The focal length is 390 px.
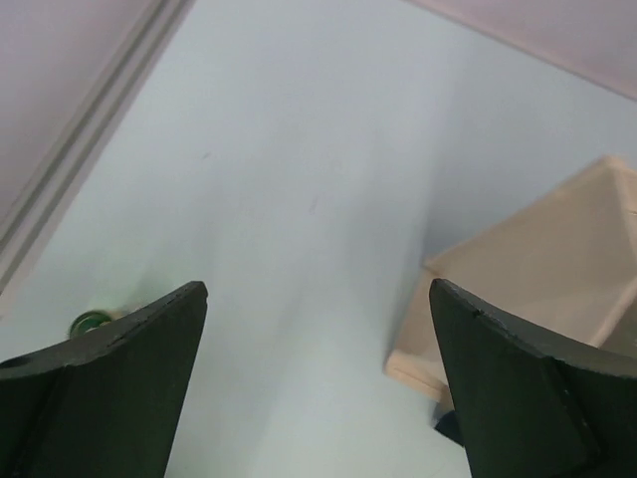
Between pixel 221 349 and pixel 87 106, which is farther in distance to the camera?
pixel 87 106

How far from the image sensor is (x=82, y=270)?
15.16 inches

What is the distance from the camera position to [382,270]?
45.3cm

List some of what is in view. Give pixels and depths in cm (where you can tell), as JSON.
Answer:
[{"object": "bag", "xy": [537, 289], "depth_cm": 28.4}, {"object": "pale blue table", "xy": [300, 149], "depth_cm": 47.7}, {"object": "loose green bottle", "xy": [90, 322]}]

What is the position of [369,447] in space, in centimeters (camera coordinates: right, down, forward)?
(4.9, 21.0, 39.5)

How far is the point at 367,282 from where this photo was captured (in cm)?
44.5

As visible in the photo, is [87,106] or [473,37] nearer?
[87,106]

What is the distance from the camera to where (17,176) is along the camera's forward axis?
16.09 inches

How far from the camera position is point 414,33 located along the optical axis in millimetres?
577

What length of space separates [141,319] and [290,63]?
1.587 ft

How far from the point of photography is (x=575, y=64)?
2.057 feet

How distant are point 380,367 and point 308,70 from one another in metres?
0.39

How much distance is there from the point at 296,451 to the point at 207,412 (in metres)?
0.10

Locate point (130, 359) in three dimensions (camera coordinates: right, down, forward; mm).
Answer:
(-45, 28, 91)

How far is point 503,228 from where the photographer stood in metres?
0.33

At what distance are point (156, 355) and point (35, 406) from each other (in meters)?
0.04

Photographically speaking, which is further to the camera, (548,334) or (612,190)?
(612,190)

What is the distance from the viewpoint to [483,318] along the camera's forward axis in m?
0.10
